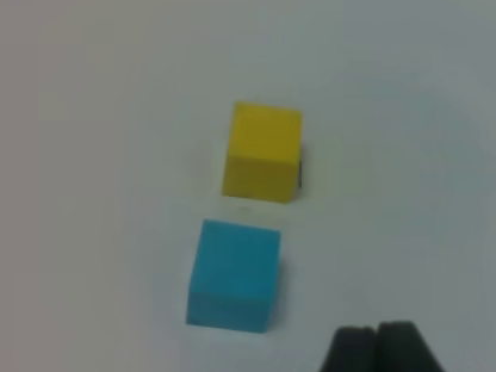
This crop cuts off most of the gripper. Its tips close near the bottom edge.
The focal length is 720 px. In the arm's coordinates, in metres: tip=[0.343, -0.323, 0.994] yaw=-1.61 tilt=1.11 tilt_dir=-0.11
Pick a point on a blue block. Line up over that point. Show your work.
Blue block: pixel (233, 284)
Where the gripper would land: below the image
Gap right in the image ≈ -0.019 m
Gap up in the image ≈ 0.134 m
Image right, in the arm's axes = (cos(yaw), sin(yaw)) = (cos(-1.61), sin(-1.61)) = (-0.039, -0.999)
Image up, in the arm's axes = (-sin(yaw), cos(yaw)) = (0.999, -0.039)
Move = gap right × image right + gap up × image up = -0.019 × (-0.039, -0.999) + 0.134 × (0.999, -0.039) = (0.135, 0.014) m
New position = tip + move = (0.343, -0.323) + (0.135, 0.014) = (0.478, -0.309) m
Length of the move = √(0.135² + 0.014²) = 0.136 m
Lined up to begin with (within 0.02 m)? 0.136 ≥ 0.02, so no
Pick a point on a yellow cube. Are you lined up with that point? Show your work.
Yellow cube: pixel (265, 135)
Where the gripper would land: below the image
Gap right in the image ≈ -0.010 m
Gap up in the image ≈ 0.227 m
Image right, in the arm's axes = (cos(yaw), sin(yaw)) = (cos(-1.61), sin(-1.61)) = (-0.039, -0.999)
Image up, in the arm's axes = (-sin(yaw), cos(yaw)) = (0.999, -0.039)
Move = gap right × image right + gap up × image up = -0.010 × (-0.039, -0.999) + 0.227 × (0.999, -0.039) = (0.227, 0.001) m
New position = tip + move = (0.343, -0.323) + (0.227, 0.001) = (0.570, -0.322) m
Length of the move = √(0.227² + 0.001²) = 0.227 m
Lined up (within 0.02 m)? 0.227 ≥ 0.02, so no
